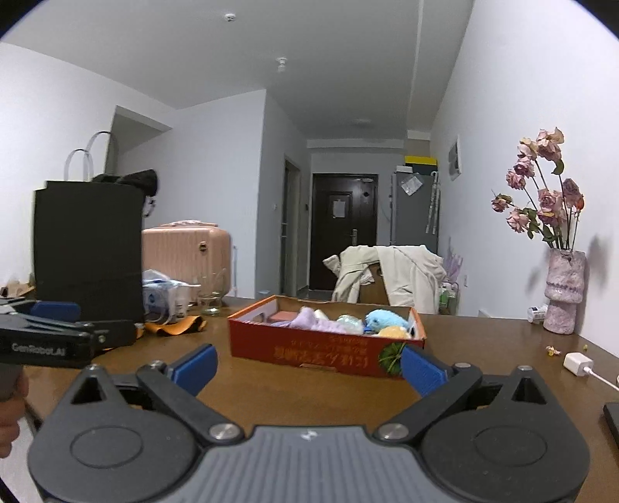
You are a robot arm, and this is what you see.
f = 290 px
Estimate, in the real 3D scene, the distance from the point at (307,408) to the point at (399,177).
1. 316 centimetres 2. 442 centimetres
1. 316 centimetres
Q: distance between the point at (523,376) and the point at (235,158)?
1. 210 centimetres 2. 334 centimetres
2. 334 centimetres
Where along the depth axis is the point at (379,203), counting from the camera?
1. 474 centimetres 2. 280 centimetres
1. 474 centimetres
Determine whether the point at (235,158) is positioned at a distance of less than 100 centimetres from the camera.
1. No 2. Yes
1. No
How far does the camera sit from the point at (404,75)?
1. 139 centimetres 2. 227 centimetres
2. 227 centimetres
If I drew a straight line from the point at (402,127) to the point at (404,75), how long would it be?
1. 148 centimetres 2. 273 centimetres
1. 148 centimetres
